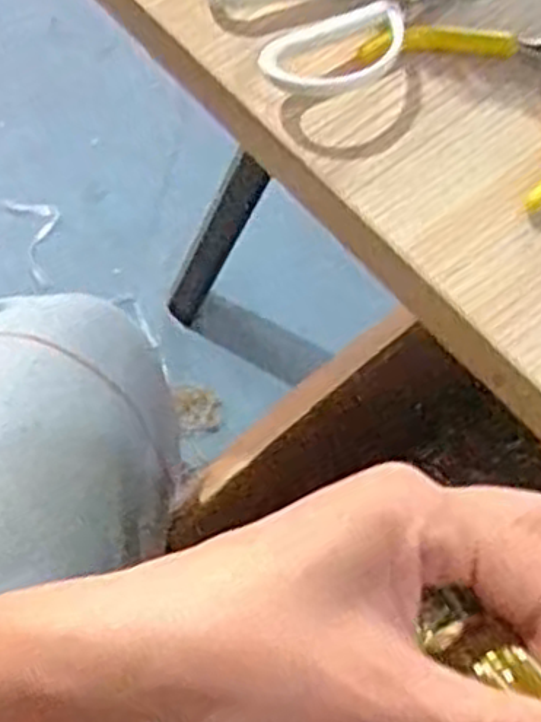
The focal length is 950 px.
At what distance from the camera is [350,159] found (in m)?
0.404

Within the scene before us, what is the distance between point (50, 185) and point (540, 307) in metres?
1.049

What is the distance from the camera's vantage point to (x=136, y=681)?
0.223 metres

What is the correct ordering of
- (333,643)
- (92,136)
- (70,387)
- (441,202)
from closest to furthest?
(333,643) → (441,202) → (70,387) → (92,136)

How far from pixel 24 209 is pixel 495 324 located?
101.7cm

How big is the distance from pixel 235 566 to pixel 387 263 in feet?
0.607

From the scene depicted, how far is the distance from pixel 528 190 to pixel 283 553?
223 millimetres

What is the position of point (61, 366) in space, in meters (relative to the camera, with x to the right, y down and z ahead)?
(-0.126, 0.004, 0.573)

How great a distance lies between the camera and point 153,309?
49.97 inches

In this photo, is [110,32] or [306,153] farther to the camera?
[110,32]

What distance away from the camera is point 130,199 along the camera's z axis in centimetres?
131.1

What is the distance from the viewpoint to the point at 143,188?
1.321m

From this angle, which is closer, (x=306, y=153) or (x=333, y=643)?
(x=333, y=643)

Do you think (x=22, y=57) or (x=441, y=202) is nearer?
(x=441, y=202)

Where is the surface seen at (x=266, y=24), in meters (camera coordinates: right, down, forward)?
(-0.003, -0.144, 0.435)

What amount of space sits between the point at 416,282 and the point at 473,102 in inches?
3.62

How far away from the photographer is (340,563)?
22.7 cm

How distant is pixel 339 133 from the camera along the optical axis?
0.412m

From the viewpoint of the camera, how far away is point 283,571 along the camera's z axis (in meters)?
0.229

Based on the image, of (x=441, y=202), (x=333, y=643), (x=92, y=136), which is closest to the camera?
(x=333, y=643)

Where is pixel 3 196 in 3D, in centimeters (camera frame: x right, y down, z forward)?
(-36.3, -22.1, 130.5)

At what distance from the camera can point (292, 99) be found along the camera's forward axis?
0.414 meters

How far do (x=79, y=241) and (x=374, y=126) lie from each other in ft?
3.014
